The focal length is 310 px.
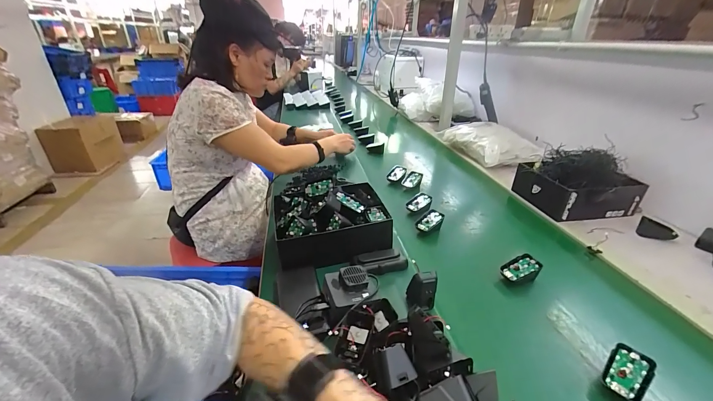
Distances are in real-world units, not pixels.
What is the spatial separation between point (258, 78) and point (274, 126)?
32.6 cm

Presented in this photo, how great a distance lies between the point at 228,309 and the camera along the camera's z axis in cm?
31.4

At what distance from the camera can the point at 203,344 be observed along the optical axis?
282mm

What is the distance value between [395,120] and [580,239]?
1355mm

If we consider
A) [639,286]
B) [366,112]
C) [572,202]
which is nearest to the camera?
[639,286]

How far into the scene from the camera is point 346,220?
2.024 feet

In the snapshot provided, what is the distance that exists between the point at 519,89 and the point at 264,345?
1338 mm

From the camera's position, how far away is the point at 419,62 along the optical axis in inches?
92.05

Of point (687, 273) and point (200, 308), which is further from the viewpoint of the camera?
point (687, 273)

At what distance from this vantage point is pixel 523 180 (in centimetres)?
87.3

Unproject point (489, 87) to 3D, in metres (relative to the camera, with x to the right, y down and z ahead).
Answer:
(0.567, -0.481, 1.305)

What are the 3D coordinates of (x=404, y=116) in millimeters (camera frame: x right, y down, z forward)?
(290, -504, 1840)

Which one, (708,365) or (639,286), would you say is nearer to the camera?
(708,365)

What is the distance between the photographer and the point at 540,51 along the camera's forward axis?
116.1 cm

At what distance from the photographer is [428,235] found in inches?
28.39

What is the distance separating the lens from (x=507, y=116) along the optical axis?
1293 mm

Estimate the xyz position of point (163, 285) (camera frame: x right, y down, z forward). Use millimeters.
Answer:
(-176, 78, 280)

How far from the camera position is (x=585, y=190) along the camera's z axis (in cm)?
77.1

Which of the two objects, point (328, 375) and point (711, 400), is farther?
point (711, 400)

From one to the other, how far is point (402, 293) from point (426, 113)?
1.306m

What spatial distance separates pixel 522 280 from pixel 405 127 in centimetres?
134.1

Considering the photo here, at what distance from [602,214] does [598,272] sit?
0.211 meters

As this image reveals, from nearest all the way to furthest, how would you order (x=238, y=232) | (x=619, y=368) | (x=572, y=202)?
1. (x=619, y=368)
2. (x=572, y=202)
3. (x=238, y=232)
